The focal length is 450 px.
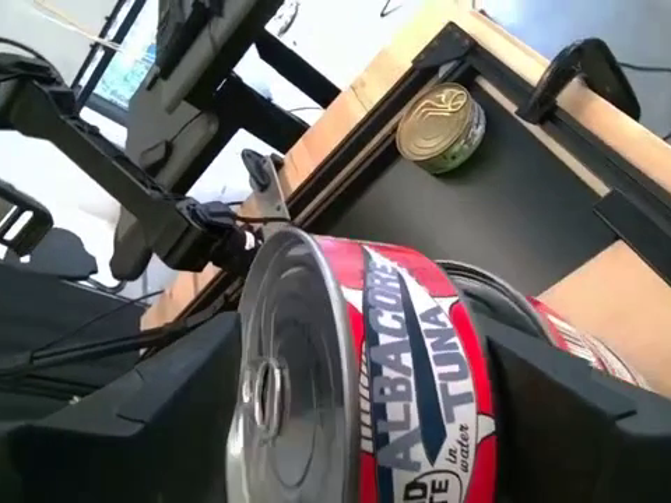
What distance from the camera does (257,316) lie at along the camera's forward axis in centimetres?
12.5

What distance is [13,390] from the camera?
63.1cm

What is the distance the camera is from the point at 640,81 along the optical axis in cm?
125.4

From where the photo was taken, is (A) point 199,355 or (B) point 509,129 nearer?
(A) point 199,355

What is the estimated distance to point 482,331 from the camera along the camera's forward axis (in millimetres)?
93

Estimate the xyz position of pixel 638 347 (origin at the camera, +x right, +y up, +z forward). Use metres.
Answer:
(0.197, -0.063, 0.305)

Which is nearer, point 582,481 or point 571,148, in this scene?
point 582,481

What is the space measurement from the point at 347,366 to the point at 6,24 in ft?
10.574

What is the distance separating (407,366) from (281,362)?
0.038m

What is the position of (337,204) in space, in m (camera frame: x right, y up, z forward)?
(0.002, 0.058, 0.570)

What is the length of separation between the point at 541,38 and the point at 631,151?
4.724 ft

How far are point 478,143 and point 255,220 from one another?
0.315m

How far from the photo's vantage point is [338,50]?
7.623 feet

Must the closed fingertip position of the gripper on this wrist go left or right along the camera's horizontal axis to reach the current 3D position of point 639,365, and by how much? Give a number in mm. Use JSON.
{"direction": "right", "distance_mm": 191}

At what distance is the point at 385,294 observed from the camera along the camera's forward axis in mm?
89

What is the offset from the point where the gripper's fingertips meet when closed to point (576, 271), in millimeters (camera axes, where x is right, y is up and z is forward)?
(175, 3, 238)

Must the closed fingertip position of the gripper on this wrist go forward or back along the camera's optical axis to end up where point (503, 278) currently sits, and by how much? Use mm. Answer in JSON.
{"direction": "forward", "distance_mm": 274}

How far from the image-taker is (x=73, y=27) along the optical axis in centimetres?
243.0

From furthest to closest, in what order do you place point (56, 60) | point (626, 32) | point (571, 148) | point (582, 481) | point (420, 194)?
point (56, 60), point (626, 32), point (420, 194), point (571, 148), point (582, 481)

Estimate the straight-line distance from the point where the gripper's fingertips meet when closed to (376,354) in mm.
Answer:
29

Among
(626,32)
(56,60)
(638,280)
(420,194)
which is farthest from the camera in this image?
(56,60)

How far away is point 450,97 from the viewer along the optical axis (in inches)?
18.15

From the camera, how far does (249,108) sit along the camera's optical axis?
0.819 meters

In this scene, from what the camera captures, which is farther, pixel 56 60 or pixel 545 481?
pixel 56 60

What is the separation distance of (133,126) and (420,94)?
85.0 centimetres

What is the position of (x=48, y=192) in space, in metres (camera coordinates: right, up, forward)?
(-1.961, 0.405, 2.971)

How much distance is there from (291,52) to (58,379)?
100.6 cm
